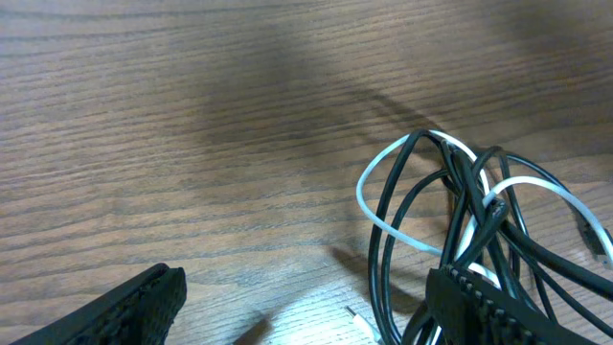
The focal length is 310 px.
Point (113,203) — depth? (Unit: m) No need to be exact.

It's roughly 0.21 m from the lens.

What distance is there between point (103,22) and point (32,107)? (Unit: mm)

It's about 77 mm.

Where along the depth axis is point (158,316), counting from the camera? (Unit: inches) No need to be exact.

It's about 3 in away.

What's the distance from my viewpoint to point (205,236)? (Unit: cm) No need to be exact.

21 cm or so.

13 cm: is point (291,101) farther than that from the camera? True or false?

true

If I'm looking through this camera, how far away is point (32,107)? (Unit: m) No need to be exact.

0.21 m, roughly.

